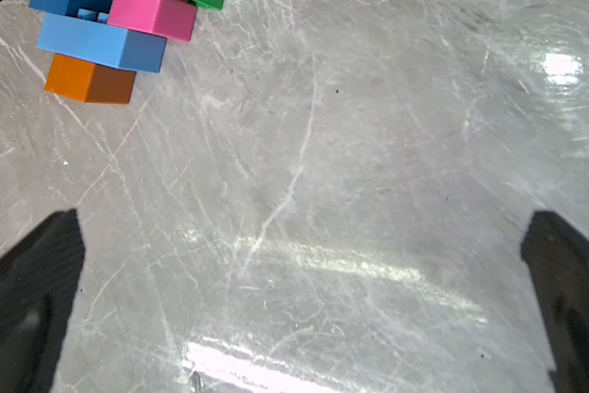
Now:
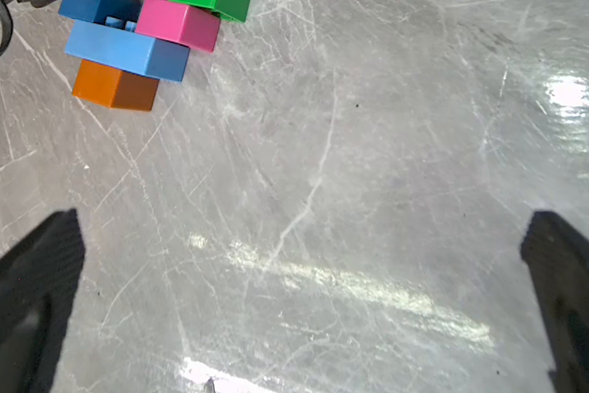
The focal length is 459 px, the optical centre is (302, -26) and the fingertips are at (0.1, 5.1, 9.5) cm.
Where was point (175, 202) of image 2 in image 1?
[155, 196]
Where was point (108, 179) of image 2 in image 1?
[88, 175]
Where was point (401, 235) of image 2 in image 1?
[383, 221]
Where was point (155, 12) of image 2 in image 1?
[128, 2]
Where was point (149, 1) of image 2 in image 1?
out of view
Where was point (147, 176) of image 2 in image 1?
[127, 170]
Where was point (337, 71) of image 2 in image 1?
[317, 57]
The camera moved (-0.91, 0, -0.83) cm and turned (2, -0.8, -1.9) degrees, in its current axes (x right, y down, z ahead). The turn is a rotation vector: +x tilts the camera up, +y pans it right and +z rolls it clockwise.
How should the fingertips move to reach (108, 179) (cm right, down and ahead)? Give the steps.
Match in image 1: (88, 175)
Lens distortion: small
Without the rotation = (88, 175) rotated by (-2, 0.8, 1.9) degrees = (86, 186)
Shift in x = 86 − 108 = -22 px
Pixels from centre = 86 − 302 = -216 px
Depth = (focal length × move right − pixels from centre × move ahead) / shift = (459 × (-0.91) − (-216) × (-0.83)) / (-22) = (-417.69 − 179.28) / (-22) = -596.97 / (-22) = 27.1 cm
Right of the camera ≈ -11.5 cm
Down from the camera ≈ 11.3 cm
From the fingertips = (right, down, depth) − fingertips = (-11.5, 11.3, 27.1) − (0.1, 5.1, 9.5) = (-11.6, 6.2, 17.6) cm
Between the fingers? no
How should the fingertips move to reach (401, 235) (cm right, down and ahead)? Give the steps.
Match in image 1: (383, 221)
Lens distortion: small
Without the rotation = (383, 221) rotated by (-2, 0.8, 1.9) degrees = (383, 245)
Shift in x = 383 − 401 = -18 px
Pixels from centre = 383 − 302 = 81 px
Depth = (focal length × move right − pixels from centre × move ahead) / shift = (459 × (-0.91) − 81 × (-0.83)) / (-18) = (-417.69 − (-67.23)) / (-18) = -350.46 / (-18) = 19.5 cm
Right of the camera ≈ 4.2 cm
Down from the camera ≈ 10.3 cm
From the fingertips = (right, down, depth) − fingertips = (4.2, 10.3, 19.5) − (0.1, 5.1, 9.5) = (4.1, 5.2, 10.0) cm
Between the fingers? no
